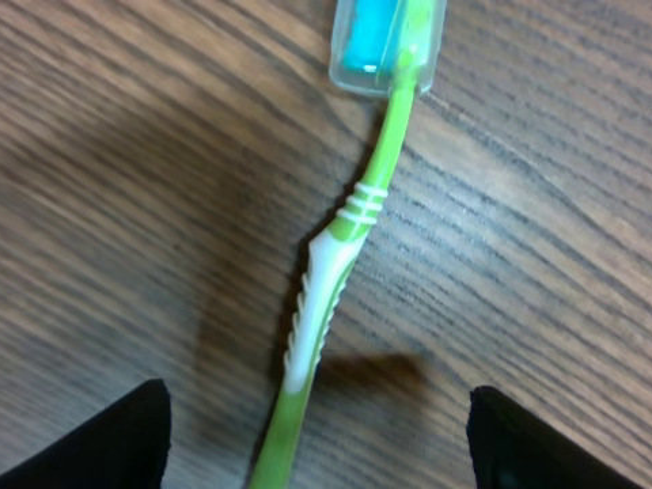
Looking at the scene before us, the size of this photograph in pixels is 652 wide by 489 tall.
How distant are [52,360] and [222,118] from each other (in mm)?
72

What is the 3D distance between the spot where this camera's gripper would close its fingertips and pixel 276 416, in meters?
0.014

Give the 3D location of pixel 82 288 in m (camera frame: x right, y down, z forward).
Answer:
(-0.059, 0.011, 0.106)

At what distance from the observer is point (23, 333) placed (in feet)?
0.345

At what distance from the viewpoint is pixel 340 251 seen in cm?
10.0

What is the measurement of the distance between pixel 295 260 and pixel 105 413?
52 mm

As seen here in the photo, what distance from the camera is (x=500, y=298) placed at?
113 mm

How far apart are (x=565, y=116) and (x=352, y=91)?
0.056m

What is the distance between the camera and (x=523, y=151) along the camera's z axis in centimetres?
11.2

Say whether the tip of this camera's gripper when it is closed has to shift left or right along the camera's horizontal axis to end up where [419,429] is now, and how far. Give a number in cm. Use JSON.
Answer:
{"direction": "right", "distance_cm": 2.5}

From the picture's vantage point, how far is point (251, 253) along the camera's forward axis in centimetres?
10.8

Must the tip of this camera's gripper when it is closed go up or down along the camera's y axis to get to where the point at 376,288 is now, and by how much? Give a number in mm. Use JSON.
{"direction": "up", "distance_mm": 23}

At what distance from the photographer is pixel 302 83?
0.352 feet

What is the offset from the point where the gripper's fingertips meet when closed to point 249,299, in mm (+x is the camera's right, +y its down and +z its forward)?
(-17, -21, 14)

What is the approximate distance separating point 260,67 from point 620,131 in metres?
0.093

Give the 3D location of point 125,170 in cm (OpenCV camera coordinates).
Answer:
(-4.8, -1.8, 10.5)

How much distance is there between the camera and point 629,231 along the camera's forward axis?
0.115 metres

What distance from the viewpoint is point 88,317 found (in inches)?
4.18

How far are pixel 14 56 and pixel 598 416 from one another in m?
0.172

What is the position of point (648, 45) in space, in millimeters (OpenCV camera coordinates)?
(83, -51, 113)

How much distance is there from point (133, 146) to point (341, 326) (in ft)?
0.220

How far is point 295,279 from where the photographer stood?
10.9cm
